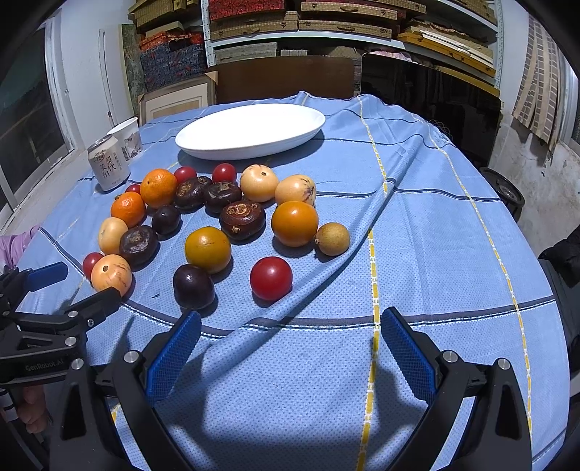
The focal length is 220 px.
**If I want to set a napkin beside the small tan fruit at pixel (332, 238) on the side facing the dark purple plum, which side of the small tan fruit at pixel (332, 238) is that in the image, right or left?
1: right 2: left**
2

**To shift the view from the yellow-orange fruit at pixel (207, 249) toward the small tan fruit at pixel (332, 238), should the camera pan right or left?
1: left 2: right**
2

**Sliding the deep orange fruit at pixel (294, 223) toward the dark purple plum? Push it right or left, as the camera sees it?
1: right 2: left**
2

